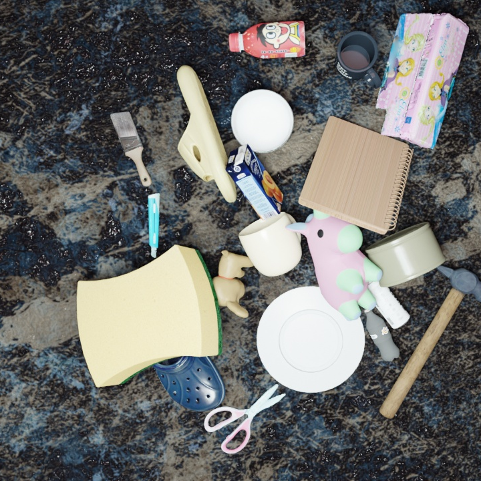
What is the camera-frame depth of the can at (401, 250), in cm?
110.5
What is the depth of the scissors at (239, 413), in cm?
119.8
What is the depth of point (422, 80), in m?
1.084
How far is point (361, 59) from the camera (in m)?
1.069
